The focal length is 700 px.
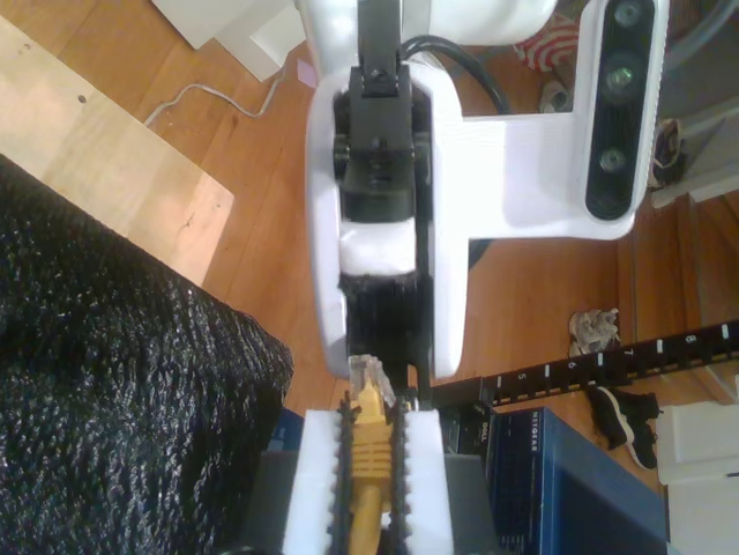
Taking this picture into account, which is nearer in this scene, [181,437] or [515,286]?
[181,437]

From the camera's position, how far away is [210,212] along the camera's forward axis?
74.5 centimetres

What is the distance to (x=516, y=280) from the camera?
270.8 cm

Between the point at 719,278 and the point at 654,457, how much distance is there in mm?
798

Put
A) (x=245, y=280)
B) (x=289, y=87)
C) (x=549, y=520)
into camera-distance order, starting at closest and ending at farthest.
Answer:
1. (x=549, y=520)
2. (x=245, y=280)
3. (x=289, y=87)

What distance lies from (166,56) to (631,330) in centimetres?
215.7

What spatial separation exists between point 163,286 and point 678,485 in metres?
2.797

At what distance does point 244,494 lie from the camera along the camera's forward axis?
1.897 ft

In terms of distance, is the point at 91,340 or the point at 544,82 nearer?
the point at 91,340

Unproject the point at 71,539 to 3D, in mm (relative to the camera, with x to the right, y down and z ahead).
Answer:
(-203, 175, 469)

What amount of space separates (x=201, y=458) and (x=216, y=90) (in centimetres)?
148.7

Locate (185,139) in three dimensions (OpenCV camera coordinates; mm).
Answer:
(-480, -337, 1762)

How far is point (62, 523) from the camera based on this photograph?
46.8 cm

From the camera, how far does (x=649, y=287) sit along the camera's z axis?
3.040m

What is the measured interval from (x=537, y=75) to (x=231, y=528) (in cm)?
317.5

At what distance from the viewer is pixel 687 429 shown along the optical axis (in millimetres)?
2898

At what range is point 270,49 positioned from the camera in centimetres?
197.7

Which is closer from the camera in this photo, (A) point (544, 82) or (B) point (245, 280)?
(B) point (245, 280)

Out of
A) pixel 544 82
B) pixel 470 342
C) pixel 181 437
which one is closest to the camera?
pixel 181 437

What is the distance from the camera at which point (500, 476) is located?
528mm

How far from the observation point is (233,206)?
6.001 ft

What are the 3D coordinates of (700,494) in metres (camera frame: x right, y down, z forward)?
(1.265, 0.863, 2.782)

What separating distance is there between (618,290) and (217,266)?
215.1cm
